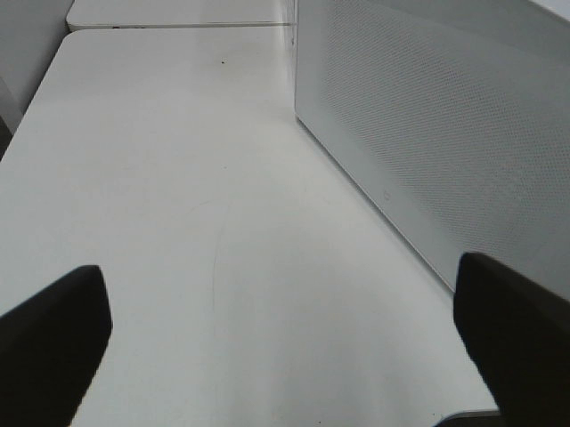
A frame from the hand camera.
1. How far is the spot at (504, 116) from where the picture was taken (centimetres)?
Approximately 27.8 centimetres
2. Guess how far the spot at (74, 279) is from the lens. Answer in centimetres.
Approximately 10.6 centimetres
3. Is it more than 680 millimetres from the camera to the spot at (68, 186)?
No
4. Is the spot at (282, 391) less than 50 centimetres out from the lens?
Yes
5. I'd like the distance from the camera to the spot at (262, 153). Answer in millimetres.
Approximately 525 millimetres
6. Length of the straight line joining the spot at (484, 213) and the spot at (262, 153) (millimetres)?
Approximately 271 millimetres
